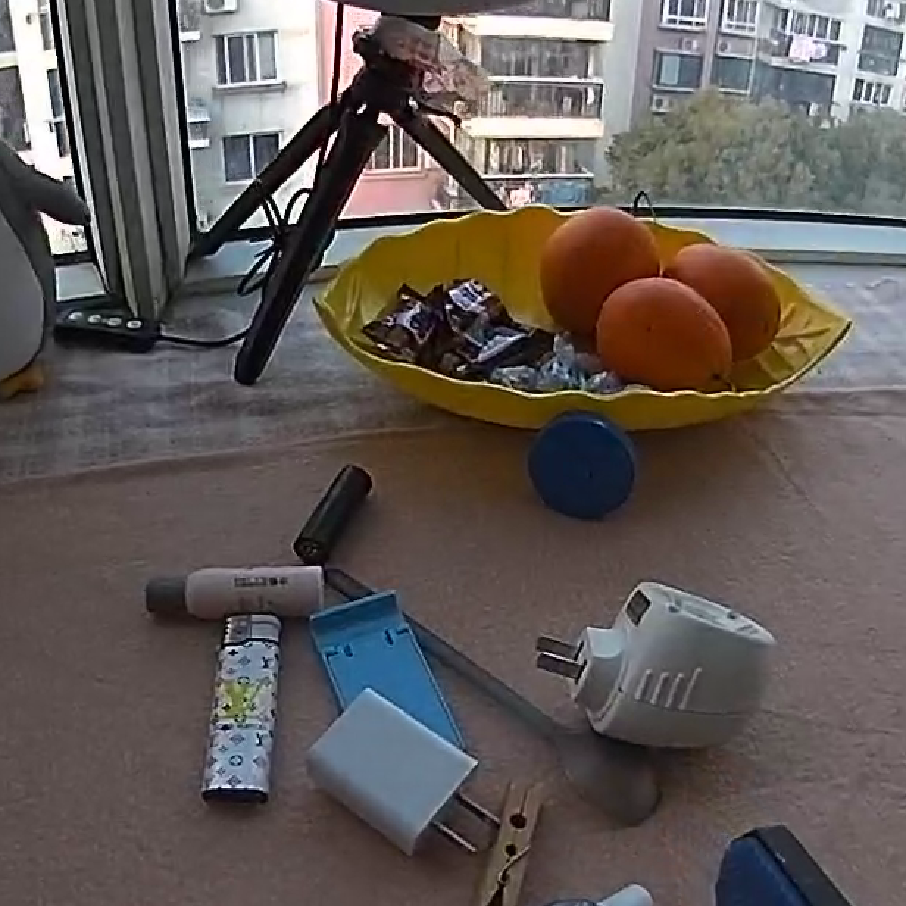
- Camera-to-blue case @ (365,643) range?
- Roughly 349 mm.
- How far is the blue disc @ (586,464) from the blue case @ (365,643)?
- It comes to 132 mm.
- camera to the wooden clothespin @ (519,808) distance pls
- Close to 290 mm.
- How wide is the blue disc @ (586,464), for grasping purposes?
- Maybe 50 mm.
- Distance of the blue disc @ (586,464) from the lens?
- That's 391 mm.
